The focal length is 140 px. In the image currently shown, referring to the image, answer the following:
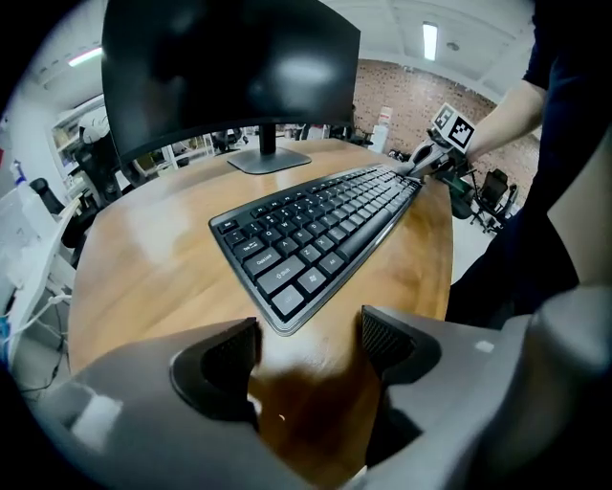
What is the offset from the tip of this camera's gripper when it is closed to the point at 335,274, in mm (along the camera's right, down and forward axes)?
(15, -25, 10)

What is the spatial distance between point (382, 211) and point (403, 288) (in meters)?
0.109

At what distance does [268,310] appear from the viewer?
9.6cm

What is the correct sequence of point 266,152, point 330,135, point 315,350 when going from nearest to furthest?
point 315,350, point 266,152, point 330,135

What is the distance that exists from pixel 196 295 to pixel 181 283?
0.024m

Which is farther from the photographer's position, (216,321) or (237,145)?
(237,145)

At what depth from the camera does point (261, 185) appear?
24.7cm

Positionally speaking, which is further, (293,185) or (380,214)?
(293,185)

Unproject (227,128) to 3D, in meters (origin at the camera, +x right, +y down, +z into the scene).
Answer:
(-0.154, -0.213, 0.210)

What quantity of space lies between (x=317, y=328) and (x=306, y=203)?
0.139 metres

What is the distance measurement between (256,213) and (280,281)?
8.4cm

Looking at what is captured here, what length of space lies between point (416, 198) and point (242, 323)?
15.32 inches

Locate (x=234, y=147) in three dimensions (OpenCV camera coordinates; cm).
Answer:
(-151.1, -191.6, 246.8)

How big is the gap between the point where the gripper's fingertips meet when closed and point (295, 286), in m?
0.025

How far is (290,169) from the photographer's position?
0.306 m

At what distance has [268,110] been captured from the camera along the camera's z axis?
0.779 ft

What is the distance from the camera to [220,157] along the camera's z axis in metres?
0.360

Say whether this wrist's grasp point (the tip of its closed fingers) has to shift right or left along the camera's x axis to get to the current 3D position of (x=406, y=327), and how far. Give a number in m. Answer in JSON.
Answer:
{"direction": "right", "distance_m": 0.046}

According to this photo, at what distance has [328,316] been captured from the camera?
0.111 m

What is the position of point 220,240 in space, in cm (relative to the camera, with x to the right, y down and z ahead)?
(-8.4, -0.1, 12.6)

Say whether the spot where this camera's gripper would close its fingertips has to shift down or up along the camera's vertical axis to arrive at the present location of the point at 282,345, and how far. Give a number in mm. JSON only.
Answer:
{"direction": "down", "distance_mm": 25}

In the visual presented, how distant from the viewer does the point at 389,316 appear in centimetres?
8.1

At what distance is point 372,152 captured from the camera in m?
0.558

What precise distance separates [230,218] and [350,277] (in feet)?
0.459

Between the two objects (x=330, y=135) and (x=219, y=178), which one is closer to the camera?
(x=219, y=178)

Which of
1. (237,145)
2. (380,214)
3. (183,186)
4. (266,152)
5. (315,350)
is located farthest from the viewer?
(237,145)

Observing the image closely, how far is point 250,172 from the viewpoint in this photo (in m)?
0.275
